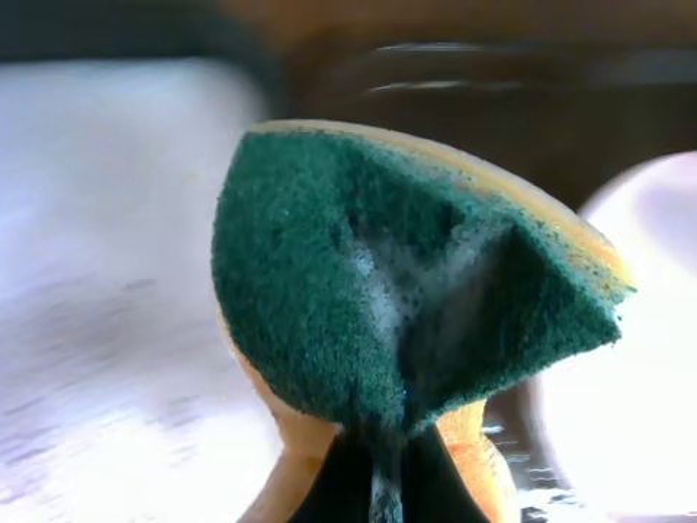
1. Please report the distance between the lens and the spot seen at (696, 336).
221 mm
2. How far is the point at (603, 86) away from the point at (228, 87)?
175 mm
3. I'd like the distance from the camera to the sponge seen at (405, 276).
85 mm
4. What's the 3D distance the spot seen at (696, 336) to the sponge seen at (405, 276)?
216 mm
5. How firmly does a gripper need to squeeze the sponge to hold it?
Gently but securely, since it's soft and squashes easily
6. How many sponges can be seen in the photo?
One
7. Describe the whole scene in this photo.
A two-layered sponge, dark green on one side and yellow-orange on the other, is pinched and folded in dark gripper jaws at the bottom of the view. Behind it, out of focus, are a pale greyish-white area on the left, a bright white rounded object on the right and a dark brown area at the top.
